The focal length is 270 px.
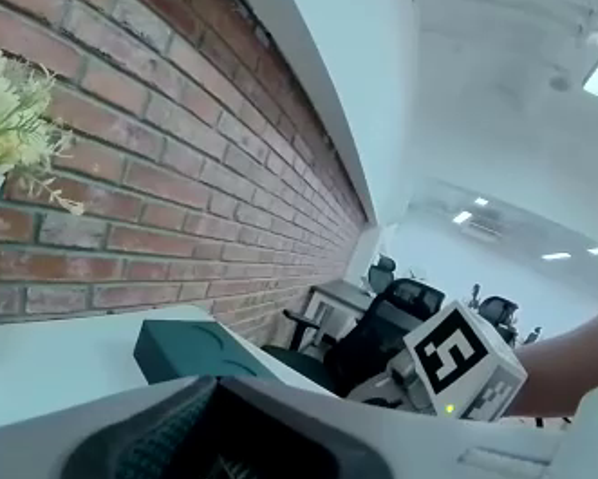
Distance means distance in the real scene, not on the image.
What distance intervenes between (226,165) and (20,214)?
45.6cm

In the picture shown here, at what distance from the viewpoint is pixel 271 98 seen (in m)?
0.703

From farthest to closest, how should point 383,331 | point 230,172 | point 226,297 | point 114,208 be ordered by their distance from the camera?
1. point 383,331
2. point 226,297
3. point 230,172
4. point 114,208

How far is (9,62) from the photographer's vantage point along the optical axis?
16.6cm

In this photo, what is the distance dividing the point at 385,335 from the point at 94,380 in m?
1.516

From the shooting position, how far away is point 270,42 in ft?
2.012

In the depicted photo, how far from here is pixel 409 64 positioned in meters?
1.817

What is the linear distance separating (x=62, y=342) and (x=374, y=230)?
10.209ft

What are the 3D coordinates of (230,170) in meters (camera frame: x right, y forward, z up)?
(-0.162, 0.643, 0.170)

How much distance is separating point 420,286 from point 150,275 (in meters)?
1.416

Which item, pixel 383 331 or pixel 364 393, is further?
pixel 383 331

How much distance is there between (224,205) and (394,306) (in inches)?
50.07

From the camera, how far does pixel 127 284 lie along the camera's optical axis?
45.4 centimetres

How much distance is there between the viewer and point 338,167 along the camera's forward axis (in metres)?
1.466

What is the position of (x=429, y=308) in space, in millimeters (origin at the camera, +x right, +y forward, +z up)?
(699, 1455, -352)

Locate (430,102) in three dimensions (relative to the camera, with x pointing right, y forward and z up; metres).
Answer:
(1.418, 2.710, 1.377)

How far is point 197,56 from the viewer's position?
0.433 meters

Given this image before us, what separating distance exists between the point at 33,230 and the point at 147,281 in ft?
0.882

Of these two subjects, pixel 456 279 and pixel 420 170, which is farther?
pixel 456 279

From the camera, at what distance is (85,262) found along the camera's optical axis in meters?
0.354

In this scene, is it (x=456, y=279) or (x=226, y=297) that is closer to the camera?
(x=226, y=297)

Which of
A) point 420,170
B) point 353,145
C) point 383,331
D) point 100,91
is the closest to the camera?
point 100,91

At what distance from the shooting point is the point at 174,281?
1.914 feet
